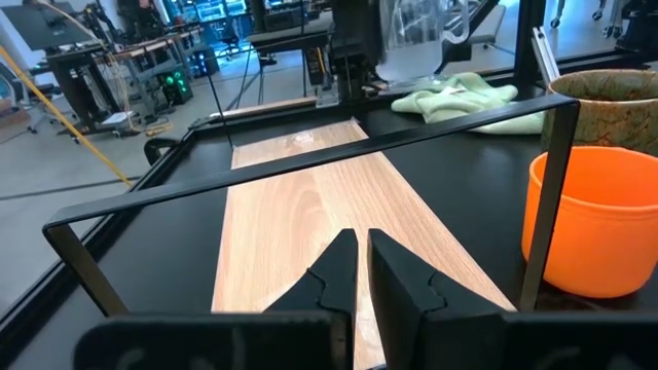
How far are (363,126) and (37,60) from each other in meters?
4.73

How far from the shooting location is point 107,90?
3.96 m

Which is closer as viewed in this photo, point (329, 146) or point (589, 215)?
point (589, 215)

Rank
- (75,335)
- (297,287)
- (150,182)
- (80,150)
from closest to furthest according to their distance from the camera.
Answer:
(297,287)
(75,335)
(150,182)
(80,150)

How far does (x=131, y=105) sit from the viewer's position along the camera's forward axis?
13.712 feet

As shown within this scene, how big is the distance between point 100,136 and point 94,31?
122.0 cm

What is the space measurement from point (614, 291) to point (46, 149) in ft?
17.66

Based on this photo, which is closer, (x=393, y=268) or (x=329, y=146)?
(x=393, y=268)

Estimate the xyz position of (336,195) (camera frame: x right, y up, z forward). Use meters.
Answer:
(0.005, -0.008, 0.355)

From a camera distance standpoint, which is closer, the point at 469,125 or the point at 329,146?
the point at 469,125

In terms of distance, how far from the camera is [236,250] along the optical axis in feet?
0.99

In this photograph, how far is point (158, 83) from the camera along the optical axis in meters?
4.29

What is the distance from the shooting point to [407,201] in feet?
1.06

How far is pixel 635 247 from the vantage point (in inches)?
8.32

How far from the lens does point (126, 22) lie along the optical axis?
147.16 inches

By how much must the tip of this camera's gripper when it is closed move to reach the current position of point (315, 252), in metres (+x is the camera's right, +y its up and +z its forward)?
(-0.024, -0.035, 0.173)

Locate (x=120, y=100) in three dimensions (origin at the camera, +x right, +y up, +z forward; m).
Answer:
(-2.640, 1.104, 4.127)

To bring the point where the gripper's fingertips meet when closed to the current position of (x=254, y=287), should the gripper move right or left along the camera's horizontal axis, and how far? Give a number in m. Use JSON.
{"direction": "left", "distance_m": 0.070}

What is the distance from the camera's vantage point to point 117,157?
331.9 centimetres

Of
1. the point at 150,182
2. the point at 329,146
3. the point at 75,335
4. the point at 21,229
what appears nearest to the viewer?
the point at 75,335

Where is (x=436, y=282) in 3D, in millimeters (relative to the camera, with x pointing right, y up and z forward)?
(22, -19, 69)

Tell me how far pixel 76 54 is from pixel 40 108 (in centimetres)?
179.0

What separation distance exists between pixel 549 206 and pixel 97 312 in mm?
393

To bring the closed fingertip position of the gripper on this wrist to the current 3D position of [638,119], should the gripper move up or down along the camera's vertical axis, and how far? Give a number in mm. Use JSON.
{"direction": "up", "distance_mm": 76}

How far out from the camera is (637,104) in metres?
0.27

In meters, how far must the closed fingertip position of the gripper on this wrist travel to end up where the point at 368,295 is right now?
0.14

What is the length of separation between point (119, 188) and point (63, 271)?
2.84 meters
